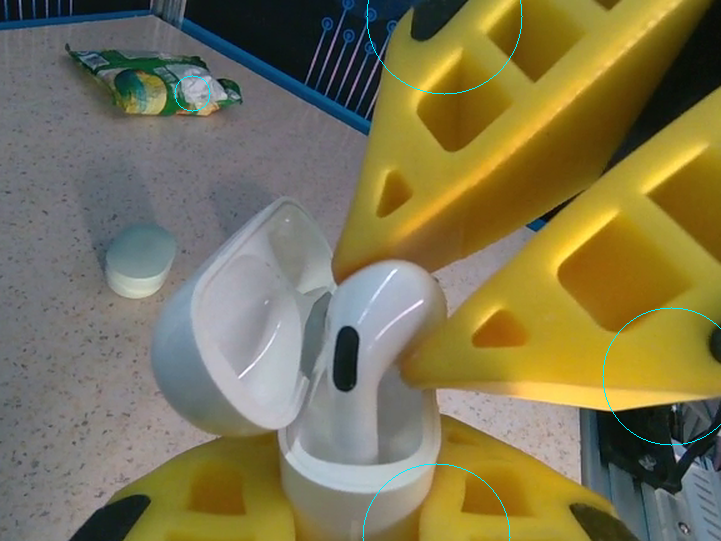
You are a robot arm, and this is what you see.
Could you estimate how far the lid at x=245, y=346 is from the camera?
about 0.063 m
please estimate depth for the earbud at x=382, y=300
about 0.062 m
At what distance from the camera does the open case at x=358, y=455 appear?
about 0.060 m
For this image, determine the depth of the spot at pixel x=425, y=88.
about 0.066 m
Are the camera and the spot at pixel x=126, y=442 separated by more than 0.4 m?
no
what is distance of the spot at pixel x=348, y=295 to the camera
about 0.063 m
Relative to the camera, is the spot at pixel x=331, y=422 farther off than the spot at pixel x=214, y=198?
no
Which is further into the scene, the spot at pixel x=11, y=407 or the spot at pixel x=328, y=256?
the spot at pixel x=11, y=407
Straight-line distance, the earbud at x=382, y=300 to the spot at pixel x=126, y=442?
about 0.254 m
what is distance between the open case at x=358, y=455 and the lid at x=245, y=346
about 0.020 m
